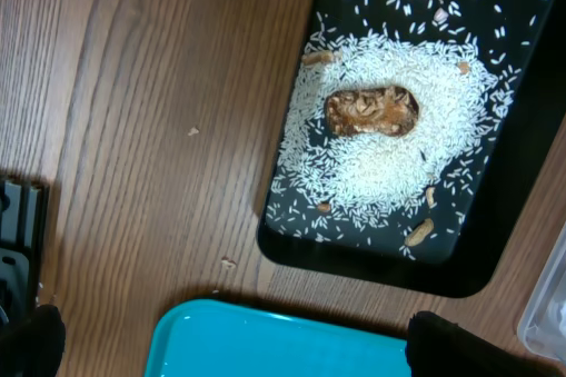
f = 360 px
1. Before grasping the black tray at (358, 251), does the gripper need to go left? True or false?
False.
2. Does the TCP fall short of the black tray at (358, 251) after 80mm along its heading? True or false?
True.
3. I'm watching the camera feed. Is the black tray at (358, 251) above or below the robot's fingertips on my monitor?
Above.
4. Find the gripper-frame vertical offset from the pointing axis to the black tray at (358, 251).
Down: 106mm.
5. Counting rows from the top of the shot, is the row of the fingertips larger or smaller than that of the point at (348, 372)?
Smaller.
